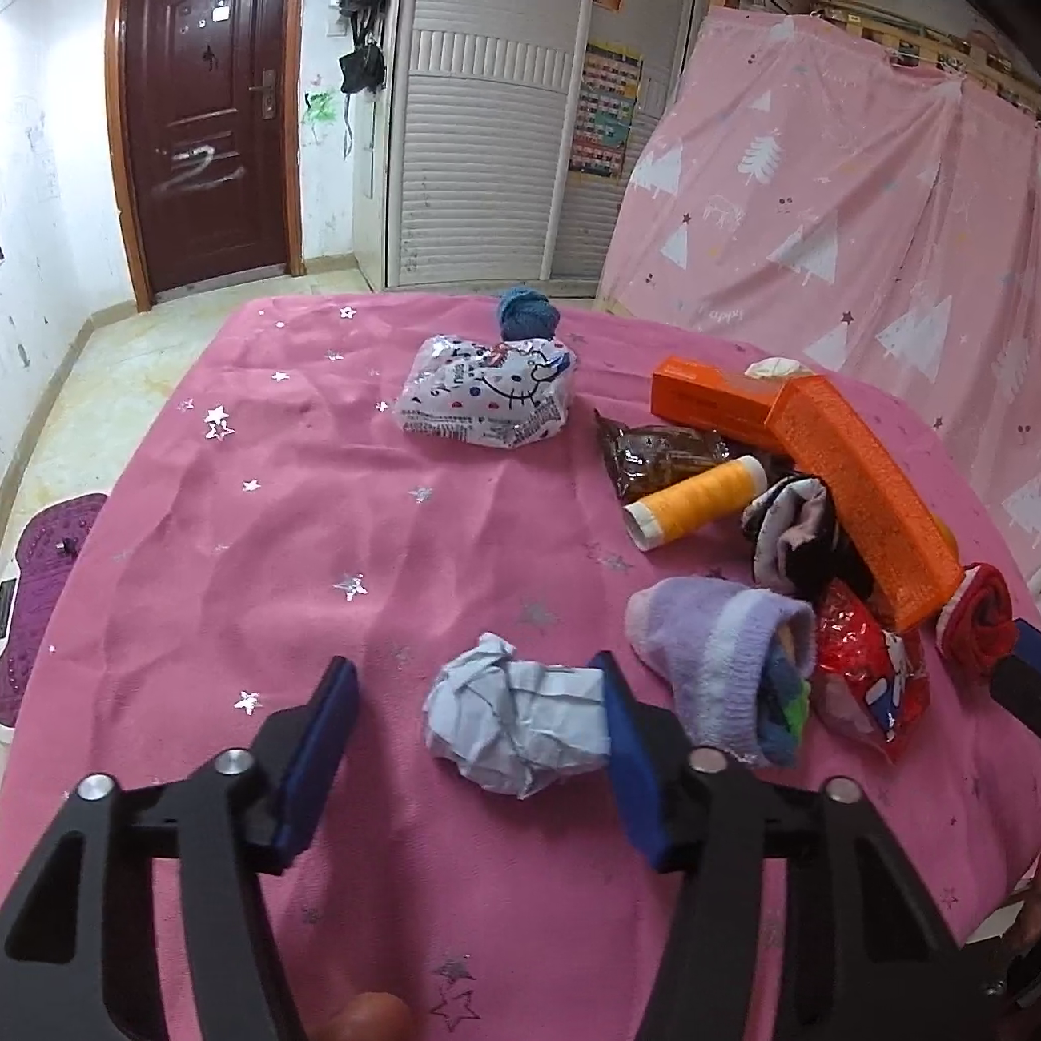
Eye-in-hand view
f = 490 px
If the items were listed from top to bottom as they appear in the image, would the crumpled pale-blue paper ball come after the black-and-white sock at (795,536)?
Answer:
yes
To nest the crumpled pale-blue paper ball onto the purple sock at (721,656), which horizontal direction must the crumpled pale-blue paper ball move as the camera sees it: right or left?
Answer:
right
A person facing toward the camera: which side of the white cartoon-print packet at (489,393) is the brown wrapper on for them, right or left?
Answer:
left
If the rule is 'grab the brown wrapper unless it is farther from the camera than the black-and-white sock at (795,536)', should the brown wrapper be grabbed?
Answer:
no
The arm sets a ruler down so it separates the brown wrapper from the red cartoon packet at (866,681). Which side of the ruler is the brown wrapper on in the image, left or right?
Answer:
left
Turn the picture a quarter turn clockwise: would the crumpled pale-blue paper ball be below or above the red cartoon packet at (866,681)?
Answer:
above
